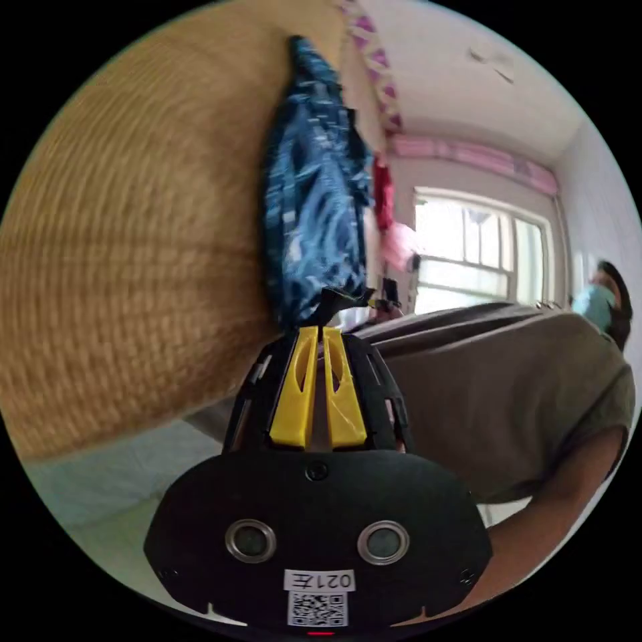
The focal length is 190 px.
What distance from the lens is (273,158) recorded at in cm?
15.5

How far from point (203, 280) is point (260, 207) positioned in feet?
0.336

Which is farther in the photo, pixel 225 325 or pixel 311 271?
pixel 311 271

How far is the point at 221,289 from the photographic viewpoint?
148mm

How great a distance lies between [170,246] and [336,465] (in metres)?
0.156

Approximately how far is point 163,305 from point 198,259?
0.044 meters

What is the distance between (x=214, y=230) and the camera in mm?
129

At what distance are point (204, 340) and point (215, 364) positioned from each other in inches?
0.99

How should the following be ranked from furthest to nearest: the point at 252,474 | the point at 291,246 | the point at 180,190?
the point at 291,246, the point at 180,190, the point at 252,474

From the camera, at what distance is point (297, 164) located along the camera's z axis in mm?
199

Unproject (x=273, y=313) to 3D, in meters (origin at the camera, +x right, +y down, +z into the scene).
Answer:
(-0.058, -0.014, 0.217)

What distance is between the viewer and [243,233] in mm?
158

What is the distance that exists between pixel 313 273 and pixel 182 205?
225 millimetres

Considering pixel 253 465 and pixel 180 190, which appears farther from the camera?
pixel 180 190

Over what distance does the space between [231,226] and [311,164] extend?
17.9 cm

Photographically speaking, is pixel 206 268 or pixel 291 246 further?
pixel 291 246

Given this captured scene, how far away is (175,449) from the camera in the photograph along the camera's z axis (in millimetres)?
103

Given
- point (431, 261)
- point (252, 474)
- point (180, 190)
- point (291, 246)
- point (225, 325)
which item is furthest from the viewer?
point (431, 261)

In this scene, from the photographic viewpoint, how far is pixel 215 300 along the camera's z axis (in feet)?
0.471

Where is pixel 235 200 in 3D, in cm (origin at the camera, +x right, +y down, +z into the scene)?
(-8.1, -11.5, 14.0)

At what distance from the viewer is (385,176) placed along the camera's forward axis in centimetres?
75.4

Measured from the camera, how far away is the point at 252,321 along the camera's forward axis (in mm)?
189

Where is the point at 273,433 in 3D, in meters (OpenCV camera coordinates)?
(-0.019, 0.041, 0.063)
